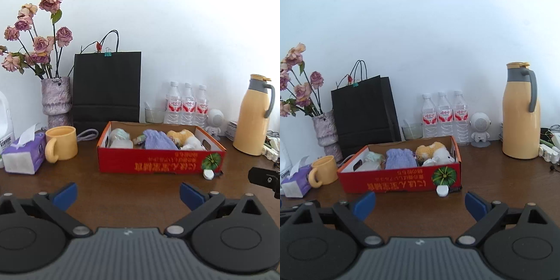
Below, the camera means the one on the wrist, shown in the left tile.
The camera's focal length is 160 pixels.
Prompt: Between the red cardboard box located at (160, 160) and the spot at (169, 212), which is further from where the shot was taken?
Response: red cardboard box located at (160, 160)

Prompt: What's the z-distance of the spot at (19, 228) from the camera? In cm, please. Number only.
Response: 4.6

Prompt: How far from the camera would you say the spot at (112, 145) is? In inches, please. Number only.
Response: 17.7

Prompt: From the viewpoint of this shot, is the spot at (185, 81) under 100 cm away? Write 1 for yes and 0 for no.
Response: 1

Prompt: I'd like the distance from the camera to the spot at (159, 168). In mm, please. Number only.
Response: 390

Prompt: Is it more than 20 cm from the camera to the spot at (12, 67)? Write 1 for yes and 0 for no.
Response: 1

